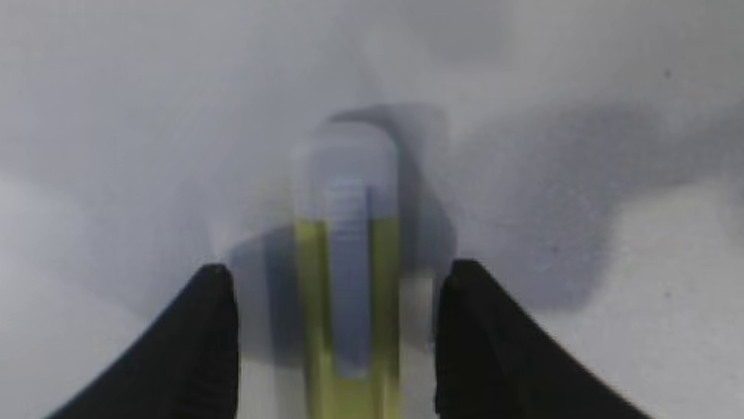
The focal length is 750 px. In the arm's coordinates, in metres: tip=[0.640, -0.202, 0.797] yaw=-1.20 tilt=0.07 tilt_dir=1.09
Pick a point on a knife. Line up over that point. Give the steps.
Knife: pixel (350, 311)
Spot straight below the gripper: (334, 285)
Gap right in the picture ≈ 0.003 m
Gap up in the picture ≈ 0.001 m
Picture right, in the arm's axes = (cos(yaw), sin(yaw)) = (cos(-1.20), sin(-1.20)) = (0.362, -0.932)
Picture up, in the arm's axes = (-sin(yaw), cos(yaw)) = (0.932, 0.362)
Move = gap right × picture right + gap up × picture up = 0.003 × (0.362, -0.932) + 0.001 × (0.932, 0.362) = (0.002, -0.002) m
New position = tip + move = (0.640, -0.202) + (0.002, -0.002) = (0.642, -0.204) m
Distance to move = √(0.002² + (-0.002)²) = 0.003 m
Lined up before moving (within 0.02 m)? 0.003 < 0.02, so yes
